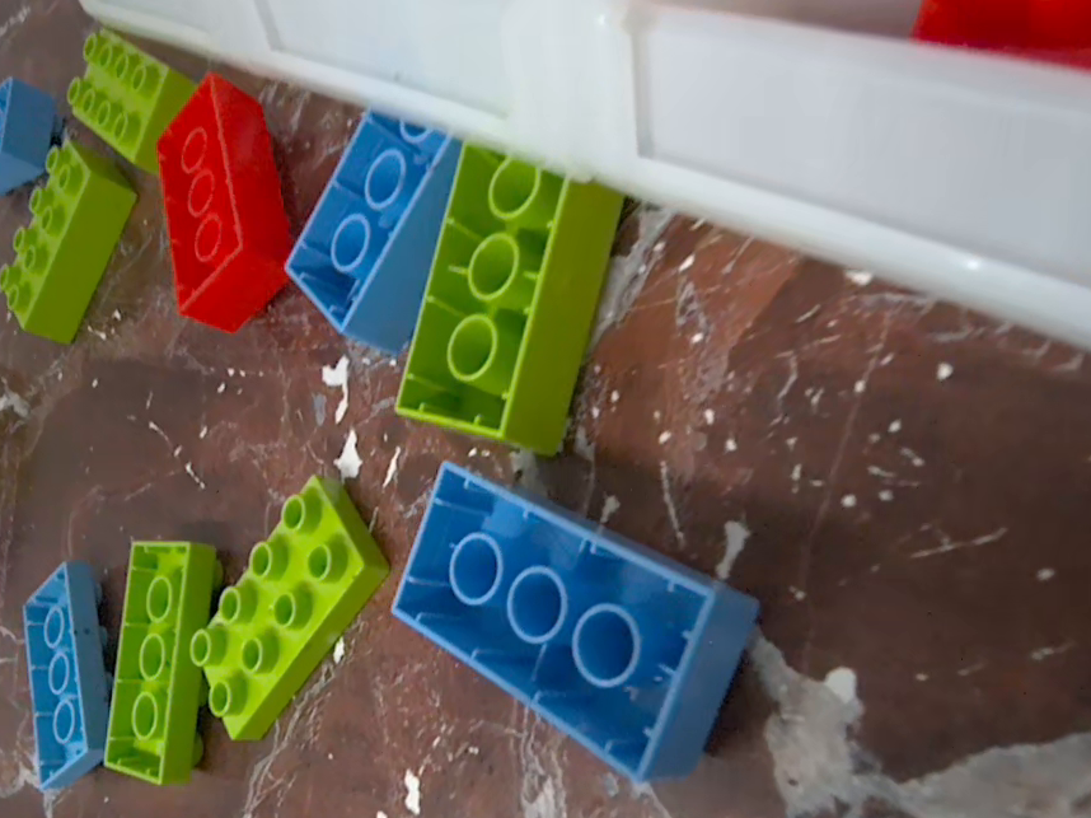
1. Cropping steadily from the left border, which object starts losing pixels first: the blue lego at column 605, row 632 or the red lego at column 224, row 204?
the red lego
2. In a pixel editor, which arrow, left or right, would you hold to drag a marker placed on the red lego at column 224, row 204 over to the blue lego at column 605, row 632?
right
